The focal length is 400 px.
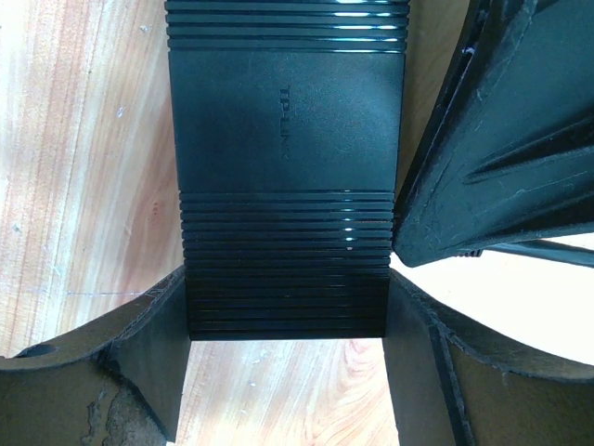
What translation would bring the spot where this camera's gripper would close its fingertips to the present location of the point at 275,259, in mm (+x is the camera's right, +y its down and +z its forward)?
(-4, -7, -26)

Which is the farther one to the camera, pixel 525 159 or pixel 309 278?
pixel 309 278

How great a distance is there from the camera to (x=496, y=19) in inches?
3.38

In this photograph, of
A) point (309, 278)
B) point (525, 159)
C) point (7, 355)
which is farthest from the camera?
point (7, 355)

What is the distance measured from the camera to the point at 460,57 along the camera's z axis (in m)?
0.108

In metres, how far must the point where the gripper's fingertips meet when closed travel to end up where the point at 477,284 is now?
0.082

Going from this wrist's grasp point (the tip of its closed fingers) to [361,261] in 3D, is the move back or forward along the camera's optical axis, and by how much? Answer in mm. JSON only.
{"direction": "back", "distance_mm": 25}

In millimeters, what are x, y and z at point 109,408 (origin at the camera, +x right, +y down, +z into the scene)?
(-34, 34, 72)

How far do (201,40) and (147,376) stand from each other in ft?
0.284

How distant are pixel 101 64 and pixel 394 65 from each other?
0.304ft

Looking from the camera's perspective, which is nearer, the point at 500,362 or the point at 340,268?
the point at 500,362

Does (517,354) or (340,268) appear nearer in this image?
(517,354)

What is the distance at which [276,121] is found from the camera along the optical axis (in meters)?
0.114

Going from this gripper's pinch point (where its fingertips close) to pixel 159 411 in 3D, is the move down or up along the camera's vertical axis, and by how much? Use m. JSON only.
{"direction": "down", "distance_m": 0.028}

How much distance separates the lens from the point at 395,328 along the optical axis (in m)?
0.123

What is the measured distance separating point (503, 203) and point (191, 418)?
0.493 feet

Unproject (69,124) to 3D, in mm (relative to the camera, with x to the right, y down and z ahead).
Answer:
(-76, -33, 133)

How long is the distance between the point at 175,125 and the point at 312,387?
0.124 meters

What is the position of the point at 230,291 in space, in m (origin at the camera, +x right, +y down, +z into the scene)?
(-0.021, 0.021, 0.125)

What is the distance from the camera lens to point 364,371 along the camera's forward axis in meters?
0.175

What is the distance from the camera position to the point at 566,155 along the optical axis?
98 mm

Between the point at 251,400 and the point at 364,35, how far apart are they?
5.82 inches

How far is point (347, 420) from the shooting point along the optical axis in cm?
18.2

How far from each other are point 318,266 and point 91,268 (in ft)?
0.285

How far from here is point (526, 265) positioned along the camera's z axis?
16.8 cm

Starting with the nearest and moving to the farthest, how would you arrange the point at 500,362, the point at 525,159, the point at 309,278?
the point at 500,362 → the point at 525,159 → the point at 309,278

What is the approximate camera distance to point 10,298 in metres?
0.148
